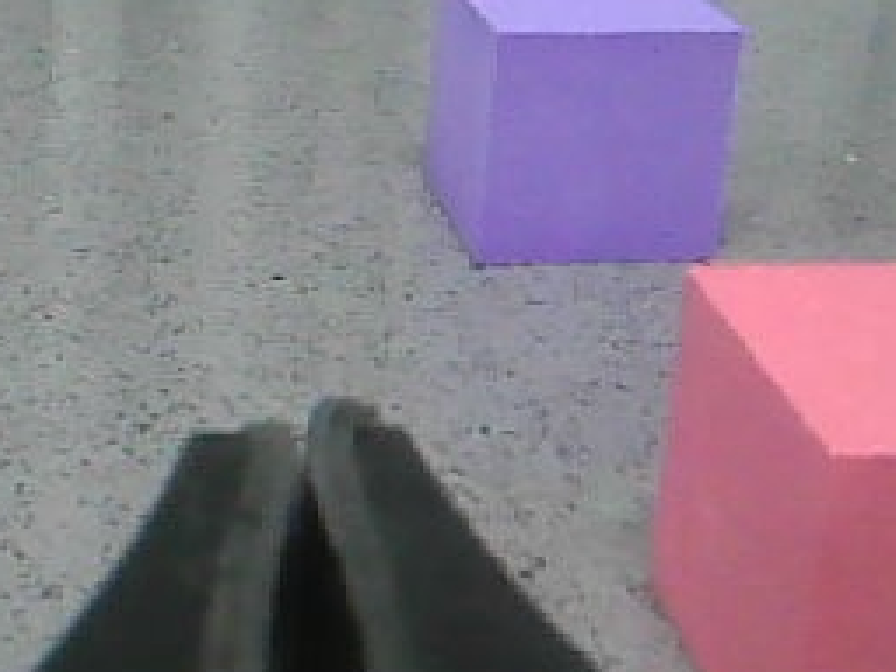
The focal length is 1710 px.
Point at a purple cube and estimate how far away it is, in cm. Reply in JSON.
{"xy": [582, 82], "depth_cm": 40.1}
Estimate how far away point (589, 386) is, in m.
0.361
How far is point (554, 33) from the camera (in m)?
0.397
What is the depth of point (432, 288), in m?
0.404
